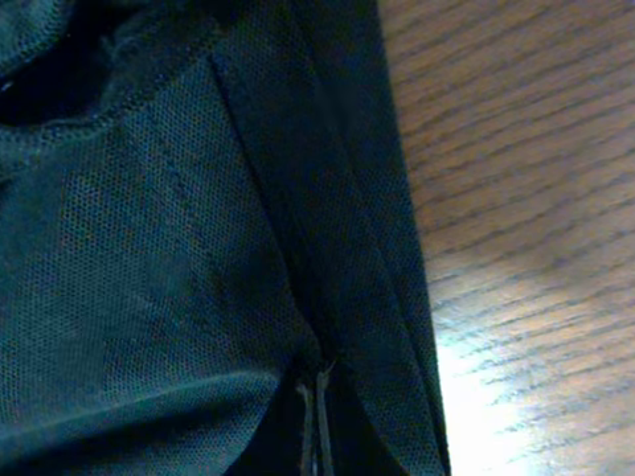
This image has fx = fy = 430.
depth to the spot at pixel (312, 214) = 9.3 centimetres
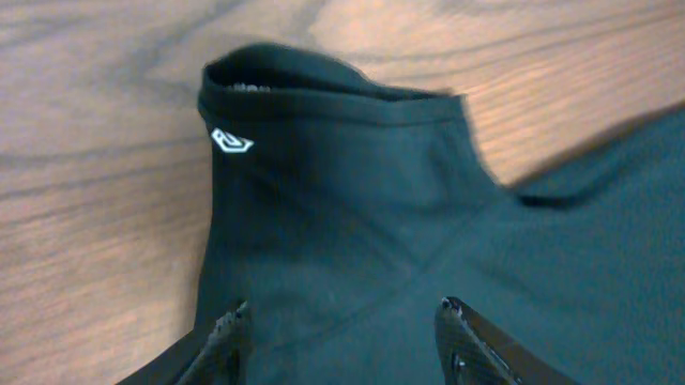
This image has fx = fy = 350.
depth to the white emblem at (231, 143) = 17.8 centimetres
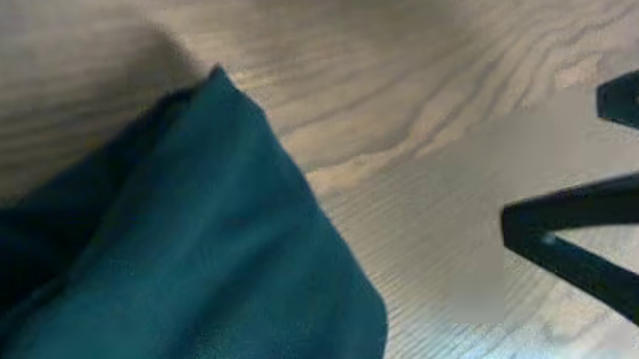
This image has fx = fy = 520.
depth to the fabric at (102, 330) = 16.1 centimetres
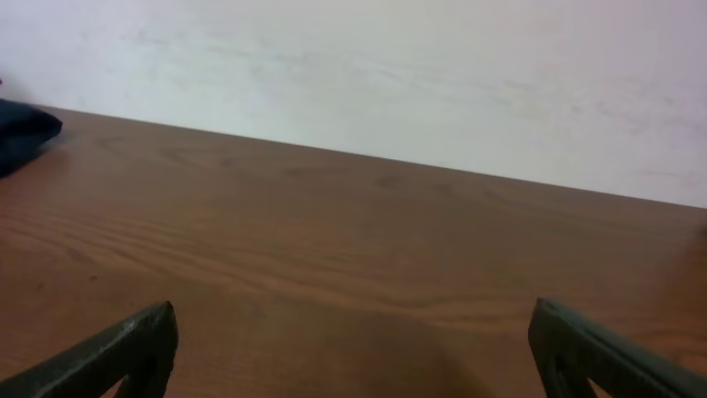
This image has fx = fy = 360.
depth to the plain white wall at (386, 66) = 54.4 centimetres
